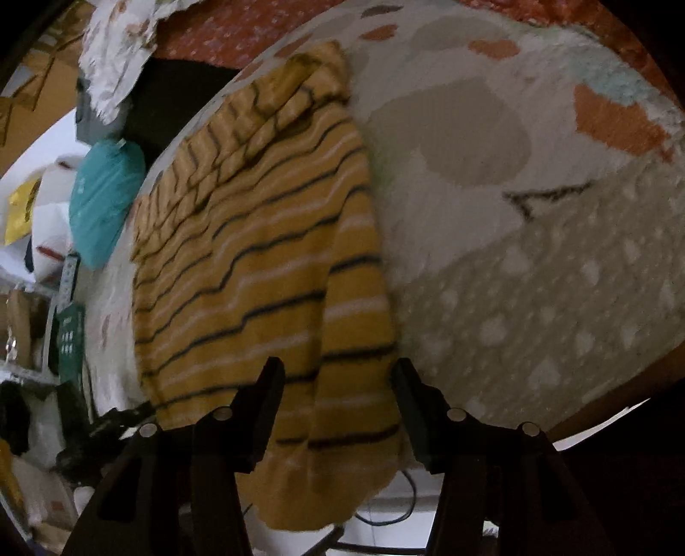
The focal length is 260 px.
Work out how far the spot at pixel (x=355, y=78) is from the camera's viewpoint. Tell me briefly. Roughly 21.0 cm.
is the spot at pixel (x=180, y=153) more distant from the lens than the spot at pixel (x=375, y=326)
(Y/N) Y
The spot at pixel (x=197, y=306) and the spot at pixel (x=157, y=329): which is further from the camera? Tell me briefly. The farther one is the spot at pixel (x=157, y=329).
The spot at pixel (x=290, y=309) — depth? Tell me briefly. It's about 15.4 cm away.
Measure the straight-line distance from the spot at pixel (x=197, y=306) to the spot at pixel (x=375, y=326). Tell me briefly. I'd say 16.5 cm.
